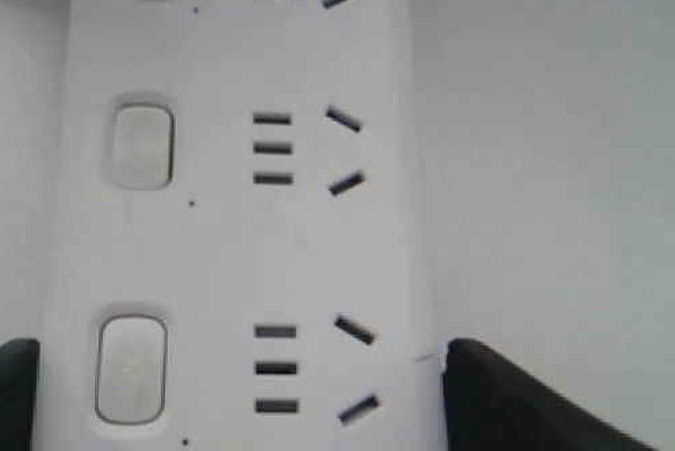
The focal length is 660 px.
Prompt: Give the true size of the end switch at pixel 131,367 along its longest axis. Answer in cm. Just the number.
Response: 1.8

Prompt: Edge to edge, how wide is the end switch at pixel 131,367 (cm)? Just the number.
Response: 1.1

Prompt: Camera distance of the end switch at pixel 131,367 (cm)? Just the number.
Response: 11.3

